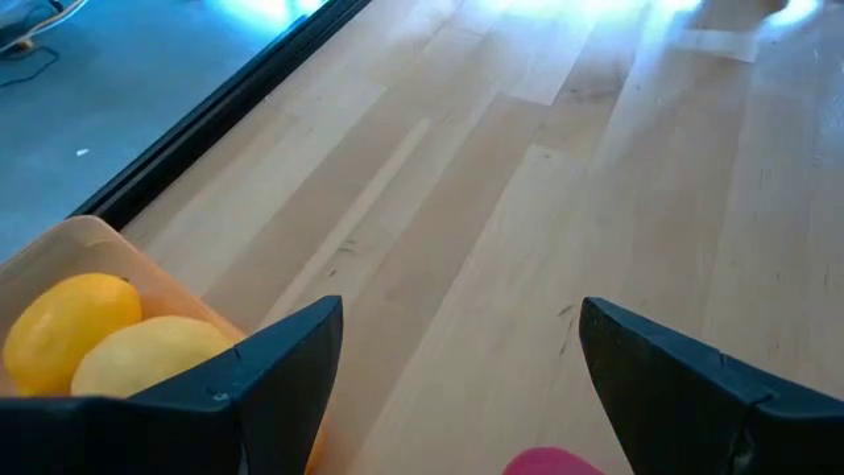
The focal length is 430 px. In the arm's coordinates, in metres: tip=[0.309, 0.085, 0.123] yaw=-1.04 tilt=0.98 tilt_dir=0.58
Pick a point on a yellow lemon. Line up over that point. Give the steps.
Yellow lemon: pixel (160, 347)
Where the gripper would land: (467, 435)
Offset right in the image: about -0.143 m
Offset up in the image: about 0.029 m
Image right, in the arm's axes = (cos(yaw), sin(yaw)) = (cos(-1.04), sin(-1.04)) = (0.506, -0.862)
Image up, in the arm's axes = (-sin(yaw), cos(yaw)) = (0.862, 0.506)
Move = offset right * image right + offset up * image up = -0.143 * (0.506, -0.862) + 0.029 * (0.862, 0.506) = (-0.047, 0.138) m
New position = tip + move = (0.309, 0.085) + (-0.047, 0.138) = (0.262, 0.223) m
Distance to move = sqrt((-0.047)^2 + 0.138^2) = 0.146 m
Lined up to begin with (within 0.02 m)? 0.146 >= 0.02, so no
